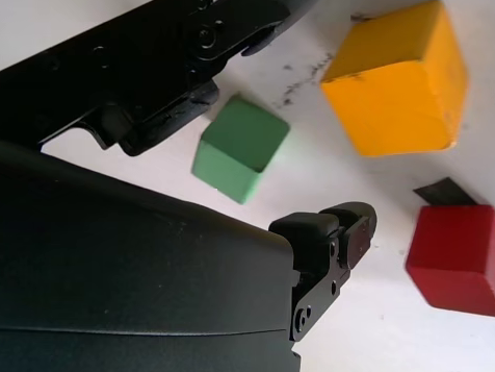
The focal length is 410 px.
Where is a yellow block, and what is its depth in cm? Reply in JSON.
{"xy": [396, 78], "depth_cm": 16.2}
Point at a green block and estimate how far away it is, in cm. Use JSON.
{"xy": [241, 148], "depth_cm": 26.1}
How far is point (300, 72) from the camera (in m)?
0.246
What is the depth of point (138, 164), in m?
0.423
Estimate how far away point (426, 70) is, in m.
0.155
